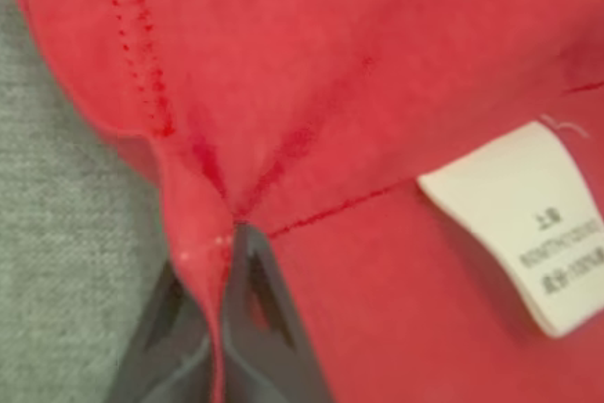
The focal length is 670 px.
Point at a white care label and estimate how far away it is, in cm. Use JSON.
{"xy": [510, 190], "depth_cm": 11.5}
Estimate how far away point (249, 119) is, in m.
0.109
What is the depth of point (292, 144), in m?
0.112
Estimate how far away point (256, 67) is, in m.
0.111
